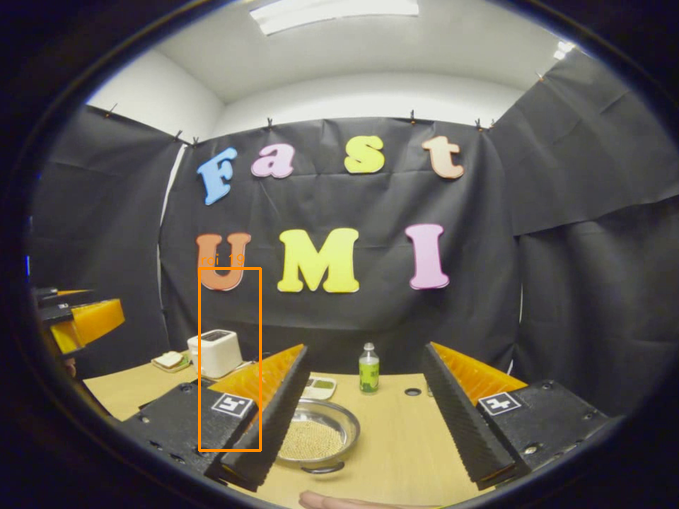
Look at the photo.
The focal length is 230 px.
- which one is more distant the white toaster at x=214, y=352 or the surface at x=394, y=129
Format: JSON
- {"estimate": "surface at x=394, y=129"}
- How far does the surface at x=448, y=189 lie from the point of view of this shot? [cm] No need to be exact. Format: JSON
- {"estimate_cm": 94}
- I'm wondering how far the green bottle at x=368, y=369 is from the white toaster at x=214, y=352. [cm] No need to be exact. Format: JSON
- {"estimate_cm": 52}
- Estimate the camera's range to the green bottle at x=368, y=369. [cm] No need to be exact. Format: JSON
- {"estimate_cm": 59}
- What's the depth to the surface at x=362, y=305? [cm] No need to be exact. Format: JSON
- {"estimate_cm": 91}
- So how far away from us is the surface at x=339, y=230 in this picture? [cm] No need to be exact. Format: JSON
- {"estimate_cm": 100}
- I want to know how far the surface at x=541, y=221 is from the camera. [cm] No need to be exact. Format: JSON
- {"estimate_cm": 64}
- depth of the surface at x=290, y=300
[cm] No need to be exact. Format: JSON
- {"estimate_cm": 96}
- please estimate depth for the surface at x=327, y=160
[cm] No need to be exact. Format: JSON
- {"estimate_cm": 107}
